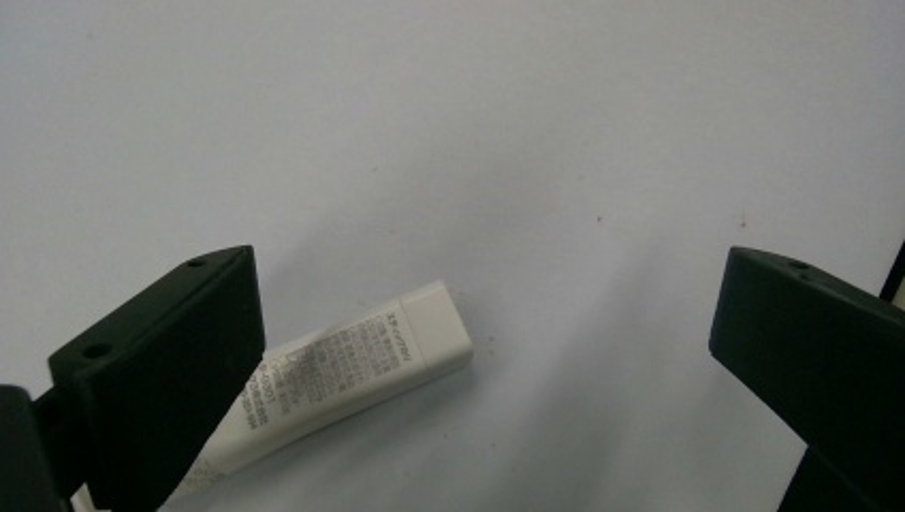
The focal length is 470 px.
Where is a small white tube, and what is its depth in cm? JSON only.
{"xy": [325, 376], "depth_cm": 10.6}
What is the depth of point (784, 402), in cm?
7.7
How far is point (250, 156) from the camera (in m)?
0.15
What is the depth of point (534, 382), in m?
0.12
